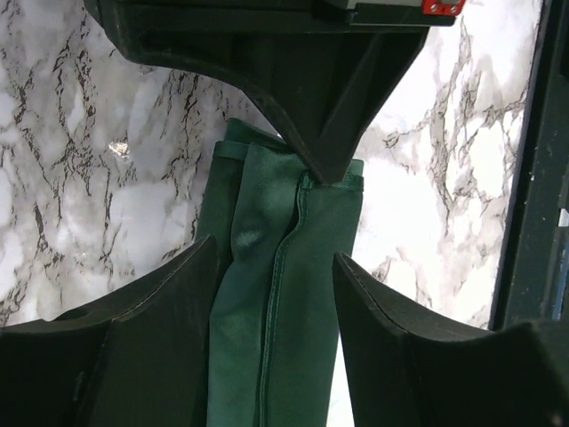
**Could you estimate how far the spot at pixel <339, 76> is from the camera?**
4.9 inches.

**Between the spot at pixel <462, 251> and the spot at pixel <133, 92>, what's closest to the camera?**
The spot at pixel <133, 92>.

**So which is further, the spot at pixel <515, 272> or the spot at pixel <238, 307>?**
The spot at pixel <515, 272>.

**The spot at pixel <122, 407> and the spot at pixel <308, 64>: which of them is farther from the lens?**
The spot at pixel <308, 64>.

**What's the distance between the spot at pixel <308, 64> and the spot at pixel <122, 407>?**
4.3 inches.

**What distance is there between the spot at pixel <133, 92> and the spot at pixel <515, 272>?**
11.9 inches.

